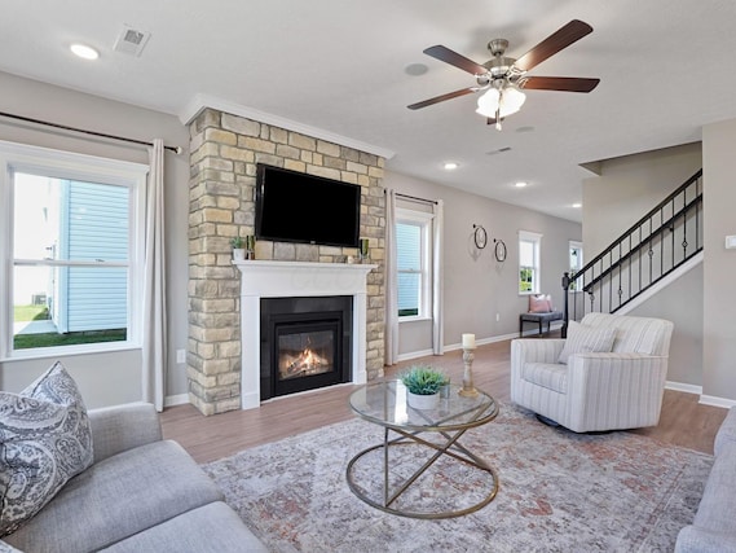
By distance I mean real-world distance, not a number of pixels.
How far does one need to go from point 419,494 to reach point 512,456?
32.3 inches

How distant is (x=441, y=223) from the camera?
606cm

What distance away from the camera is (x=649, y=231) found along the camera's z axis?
500 centimetres

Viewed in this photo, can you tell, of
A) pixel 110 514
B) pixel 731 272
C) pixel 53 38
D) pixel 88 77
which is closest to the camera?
pixel 110 514

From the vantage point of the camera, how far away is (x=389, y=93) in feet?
10.6

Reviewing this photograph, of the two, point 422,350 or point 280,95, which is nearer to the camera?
point 280,95

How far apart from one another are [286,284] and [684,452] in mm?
3353

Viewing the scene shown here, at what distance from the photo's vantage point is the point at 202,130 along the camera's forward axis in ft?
11.6

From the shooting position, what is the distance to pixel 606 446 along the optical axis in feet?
9.23

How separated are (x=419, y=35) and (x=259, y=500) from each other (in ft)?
9.28

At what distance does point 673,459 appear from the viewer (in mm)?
2602

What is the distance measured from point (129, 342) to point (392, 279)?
9.98 ft

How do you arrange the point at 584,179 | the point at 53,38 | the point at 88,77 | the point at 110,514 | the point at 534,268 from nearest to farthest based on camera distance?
the point at 110,514, the point at 53,38, the point at 88,77, the point at 584,179, the point at 534,268

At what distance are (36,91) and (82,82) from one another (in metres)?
0.35

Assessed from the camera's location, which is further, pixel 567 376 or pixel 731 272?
pixel 731 272

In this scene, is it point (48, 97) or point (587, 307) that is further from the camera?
point (587, 307)

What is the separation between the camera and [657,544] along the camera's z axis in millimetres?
1777

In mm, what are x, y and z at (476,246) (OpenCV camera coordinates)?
(1879, -515, 6910)

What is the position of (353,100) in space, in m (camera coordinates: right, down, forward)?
(-0.12, -1.47, 3.36)

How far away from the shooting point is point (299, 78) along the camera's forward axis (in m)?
3.02

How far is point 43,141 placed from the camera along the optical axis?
313cm

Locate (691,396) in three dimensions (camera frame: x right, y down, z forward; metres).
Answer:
(3.26, 1.21, 4.01)

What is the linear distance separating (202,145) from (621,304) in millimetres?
4872
